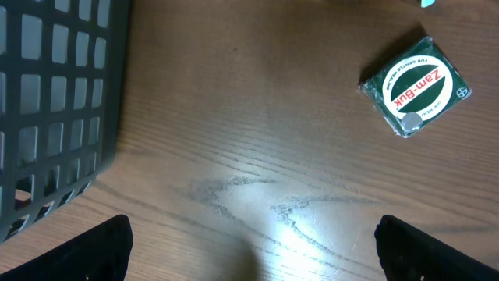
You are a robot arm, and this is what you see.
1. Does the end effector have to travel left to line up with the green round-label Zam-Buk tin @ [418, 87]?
no
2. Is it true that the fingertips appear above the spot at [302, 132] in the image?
No.
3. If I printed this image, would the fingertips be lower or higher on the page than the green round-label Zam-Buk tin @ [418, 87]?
In the image, the fingertips appear lower than the green round-label Zam-Buk tin @ [418, 87].
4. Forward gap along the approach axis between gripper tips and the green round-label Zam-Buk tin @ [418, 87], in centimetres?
Around 14.3 centimetres to go.
